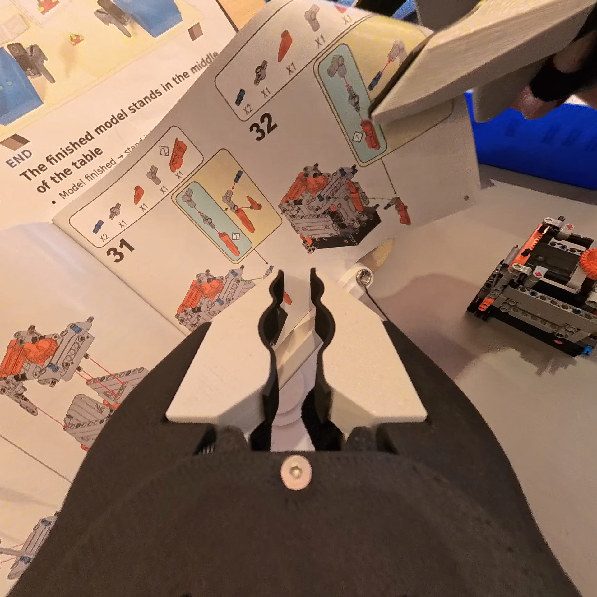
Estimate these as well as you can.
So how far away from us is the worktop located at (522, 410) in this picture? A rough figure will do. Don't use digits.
Two hundred fifty-two millimetres
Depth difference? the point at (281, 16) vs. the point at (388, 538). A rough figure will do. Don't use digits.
Fifty-seven millimetres
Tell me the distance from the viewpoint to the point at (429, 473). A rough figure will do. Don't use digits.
Forty-nine millimetres
